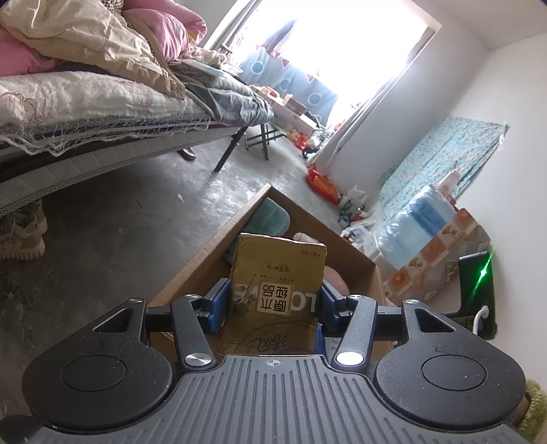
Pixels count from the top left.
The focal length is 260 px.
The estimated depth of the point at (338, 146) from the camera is 2.50 m.
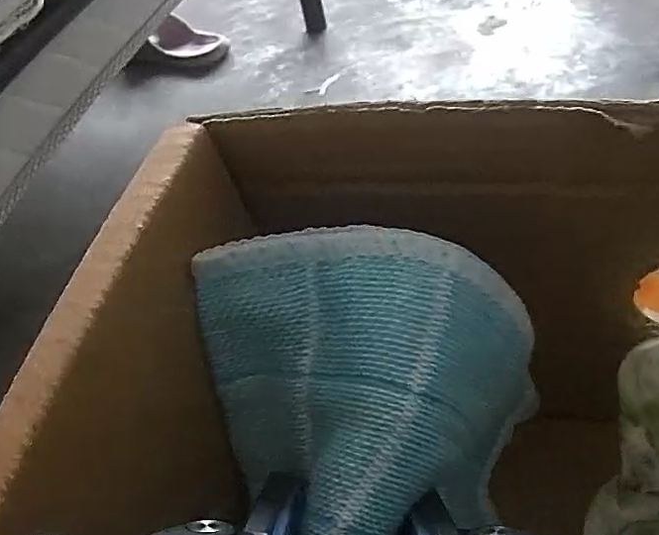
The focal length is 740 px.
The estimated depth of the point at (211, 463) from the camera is 0.16 m.
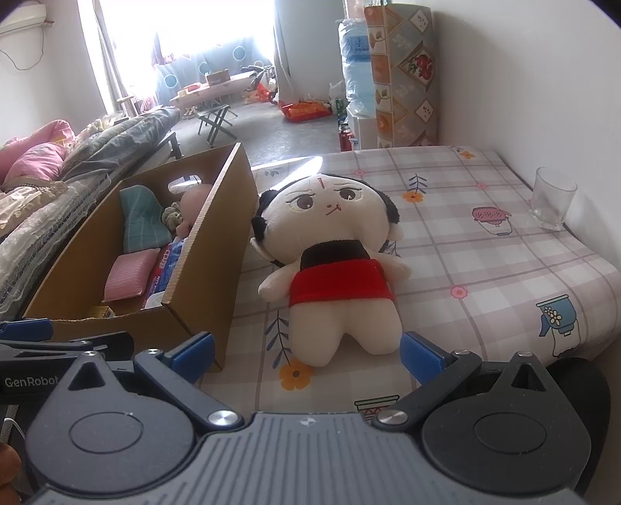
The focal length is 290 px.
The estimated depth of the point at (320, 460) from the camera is 0.04 m.
